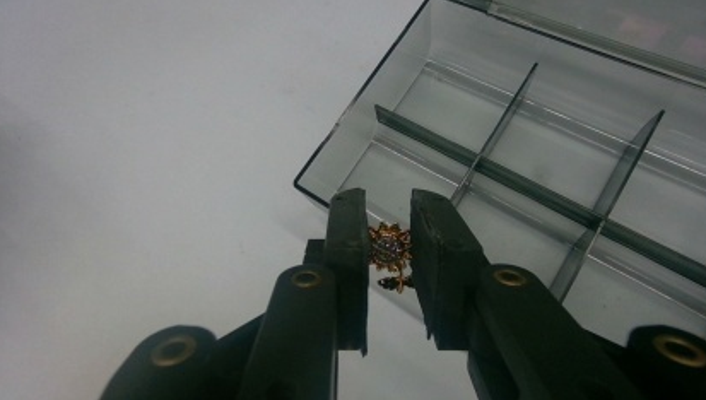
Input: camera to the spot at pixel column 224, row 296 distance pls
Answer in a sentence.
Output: The camera is separated from the spot at pixel column 224, row 296 by 204 mm.
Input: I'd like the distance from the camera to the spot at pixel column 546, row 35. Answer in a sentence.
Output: The distance between the lens and the spot at pixel column 546, row 35 is 164 mm.
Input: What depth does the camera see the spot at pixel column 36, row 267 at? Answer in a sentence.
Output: The camera's distance to the spot at pixel column 36, row 267 comes out to 237 mm.
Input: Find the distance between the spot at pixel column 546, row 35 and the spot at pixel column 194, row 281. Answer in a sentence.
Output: Going straight from the spot at pixel column 546, row 35 to the spot at pixel column 194, row 281 covers 218 mm.
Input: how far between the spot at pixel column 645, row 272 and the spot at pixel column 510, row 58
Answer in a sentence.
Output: The vector from the spot at pixel column 645, row 272 to the spot at pixel column 510, row 58 has a length of 124 mm.
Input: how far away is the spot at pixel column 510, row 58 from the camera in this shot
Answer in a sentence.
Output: Looking through the camera, the spot at pixel column 510, row 58 is about 201 mm away.
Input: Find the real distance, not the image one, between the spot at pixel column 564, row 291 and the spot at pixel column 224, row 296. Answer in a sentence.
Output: The distance from the spot at pixel column 564, row 291 to the spot at pixel column 224, row 296 is 169 mm.
